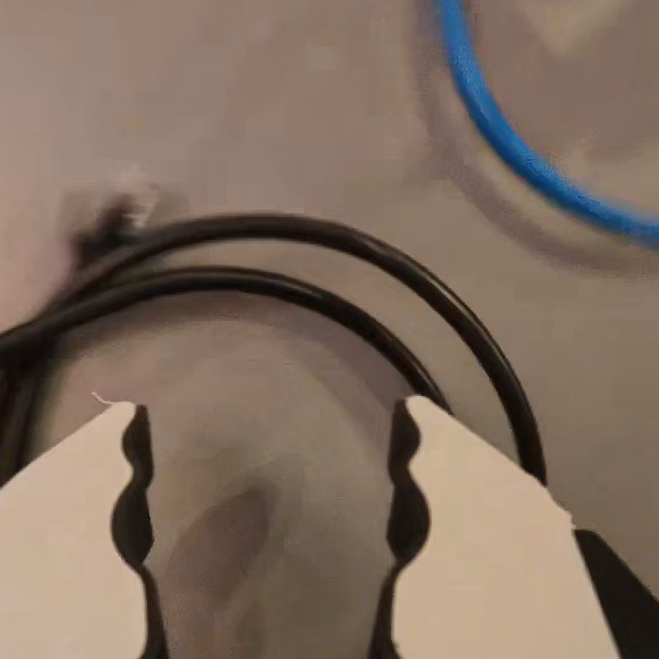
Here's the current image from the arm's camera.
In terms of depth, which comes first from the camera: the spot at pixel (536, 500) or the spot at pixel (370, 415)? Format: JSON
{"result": "spot at pixel (536, 500)"}
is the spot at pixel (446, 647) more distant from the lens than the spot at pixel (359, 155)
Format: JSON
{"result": false}
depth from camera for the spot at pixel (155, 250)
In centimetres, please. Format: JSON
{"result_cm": 16}
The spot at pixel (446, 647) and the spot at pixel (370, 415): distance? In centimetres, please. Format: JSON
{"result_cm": 11}
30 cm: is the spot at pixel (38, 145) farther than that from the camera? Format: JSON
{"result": false}
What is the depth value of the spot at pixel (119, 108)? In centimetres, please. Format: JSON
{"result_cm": 16}
